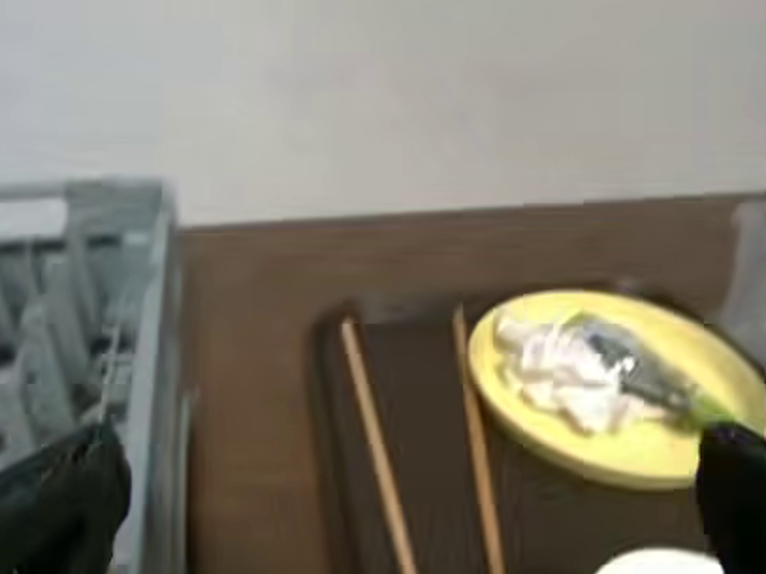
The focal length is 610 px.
By how much, and which way, is the chopstick at (388,492) off to the side of the gripper in cm? No need to be exact. Say it as you would aloud.

One centimetre left

By how much, and which way, is the plate at (642,458) off to the side of the gripper in cm? No need to be exact. Say it as you would aloud.

Thirteen centimetres right

In image space from the wrist cam, does the gripper go up or down toward the plate at (642,458)?

Down

From the fingertips, how far forward (along the gripper axis) is the chopstick at (388,492) in cm? No need to be exact. Say it as you would aloud.

Sixteen centimetres

What vertical offset, in the gripper frame, lies between the chopstick at (388,492) and the gripper's approach axis in cm? No need to be exact. Say it as you would aloud.

Nineteen centimetres down

